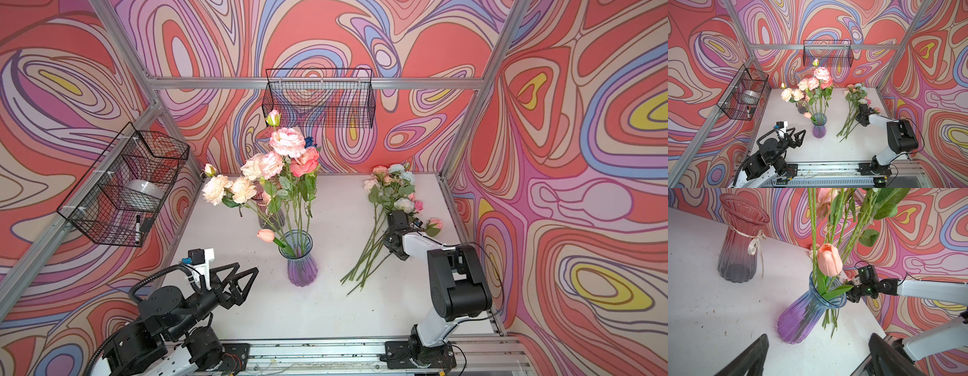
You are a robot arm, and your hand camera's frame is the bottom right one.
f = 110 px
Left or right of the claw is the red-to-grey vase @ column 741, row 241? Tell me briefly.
Going by the photo, left.

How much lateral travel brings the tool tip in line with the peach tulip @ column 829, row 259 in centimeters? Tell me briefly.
For the peach tulip @ column 829, row 259: 1.4 cm right.

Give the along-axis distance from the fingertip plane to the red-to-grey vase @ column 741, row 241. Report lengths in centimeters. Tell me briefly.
The red-to-grey vase @ column 741, row 241: 22.3 cm.

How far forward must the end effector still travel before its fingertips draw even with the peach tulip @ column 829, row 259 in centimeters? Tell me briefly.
Close to 6.4 cm.

